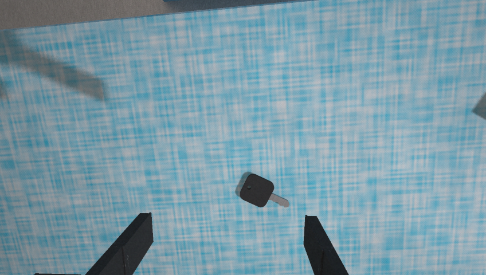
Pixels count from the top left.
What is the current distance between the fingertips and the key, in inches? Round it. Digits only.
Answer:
4
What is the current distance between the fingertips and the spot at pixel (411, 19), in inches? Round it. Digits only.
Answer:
9
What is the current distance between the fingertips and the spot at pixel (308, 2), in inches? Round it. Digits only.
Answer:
7
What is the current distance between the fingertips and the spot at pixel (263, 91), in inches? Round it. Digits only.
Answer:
5
